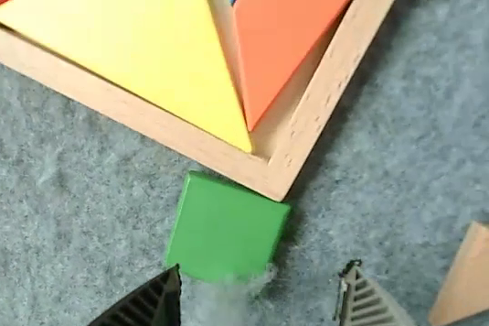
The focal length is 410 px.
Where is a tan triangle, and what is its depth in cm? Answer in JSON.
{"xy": [469, 278], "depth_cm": 12.0}
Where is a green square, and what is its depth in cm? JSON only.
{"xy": [227, 229], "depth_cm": 13.3}
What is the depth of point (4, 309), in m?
0.18
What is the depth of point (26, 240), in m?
0.17
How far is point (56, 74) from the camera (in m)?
0.13
